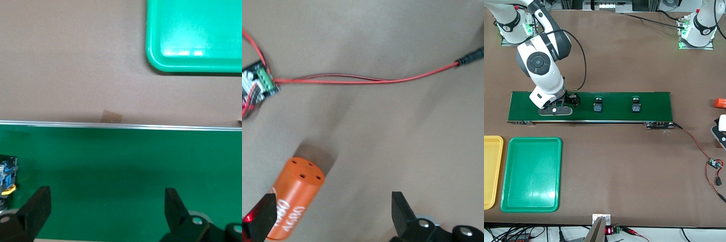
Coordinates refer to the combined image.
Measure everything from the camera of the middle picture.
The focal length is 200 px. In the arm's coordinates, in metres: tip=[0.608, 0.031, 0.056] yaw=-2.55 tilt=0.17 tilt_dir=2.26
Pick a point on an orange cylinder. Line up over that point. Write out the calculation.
Orange cylinder: at (295, 194)
Where the gripper would land: (337, 161)
Offset right in the picture ≈ -0.040 m
Offset up in the picture ≈ -0.013 m
Picture right, in the arm's axes = (cos(yaw), sin(yaw)) = (cos(-2.55), sin(-2.55)) = (-0.830, -0.558)
Picture up, in the arm's axes = (-sin(yaw), cos(yaw)) = (0.558, -0.830)
Move = offset right * picture right + offset up * picture up = -0.040 * (-0.830, -0.558) + (-0.013) * (0.558, -0.830) = (0.026, 0.033) m
Target = tip + move = (0.608, 0.031) + (0.026, 0.033) = (0.634, 0.064) m
Length of the move = sqrt(0.026^2 + 0.033^2) = 0.042 m
Lined up already (within 0.02 m)? 0.042 >= 0.02, so no
